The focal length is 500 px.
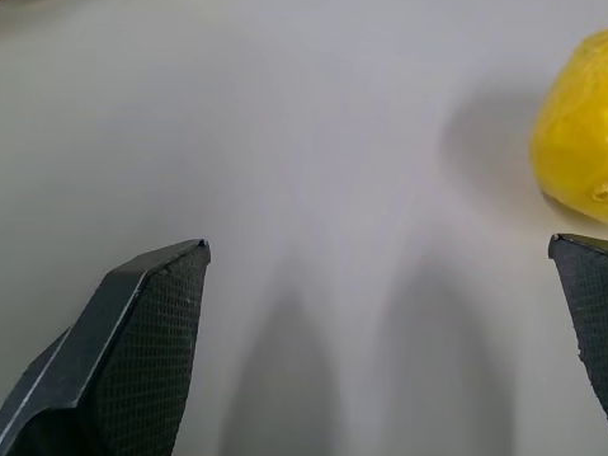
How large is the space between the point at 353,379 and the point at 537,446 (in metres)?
0.043

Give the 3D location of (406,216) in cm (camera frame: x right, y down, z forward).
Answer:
(3.3, -0.4, 15.7)

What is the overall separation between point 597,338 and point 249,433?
72 mm

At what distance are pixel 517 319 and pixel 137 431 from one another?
9.9 centimetres

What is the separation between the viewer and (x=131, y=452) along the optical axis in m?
0.065

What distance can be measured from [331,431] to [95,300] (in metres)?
0.062

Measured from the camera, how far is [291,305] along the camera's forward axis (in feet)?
0.436

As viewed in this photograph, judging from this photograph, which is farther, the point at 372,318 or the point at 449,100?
the point at 449,100

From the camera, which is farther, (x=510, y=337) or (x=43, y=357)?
(x=510, y=337)

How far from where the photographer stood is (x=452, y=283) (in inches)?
5.42

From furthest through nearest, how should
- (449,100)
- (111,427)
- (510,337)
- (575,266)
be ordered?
(449,100)
(510,337)
(575,266)
(111,427)

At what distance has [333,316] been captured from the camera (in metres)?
0.131

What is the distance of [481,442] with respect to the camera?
10.7 centimetres

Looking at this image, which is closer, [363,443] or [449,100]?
[363,443]

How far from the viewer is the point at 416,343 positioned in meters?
0.125

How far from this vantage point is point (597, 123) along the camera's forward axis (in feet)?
0.442

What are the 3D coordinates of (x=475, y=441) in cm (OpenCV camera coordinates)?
(3.8, 4.7, 10.7)

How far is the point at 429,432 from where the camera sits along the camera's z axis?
109mm

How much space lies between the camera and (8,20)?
261 mm

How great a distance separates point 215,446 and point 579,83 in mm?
138

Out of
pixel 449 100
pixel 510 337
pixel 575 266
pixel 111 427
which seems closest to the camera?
pixel 111 427

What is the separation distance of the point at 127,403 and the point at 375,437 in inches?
2.43

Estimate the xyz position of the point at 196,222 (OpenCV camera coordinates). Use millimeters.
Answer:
(-33, -2, 155)
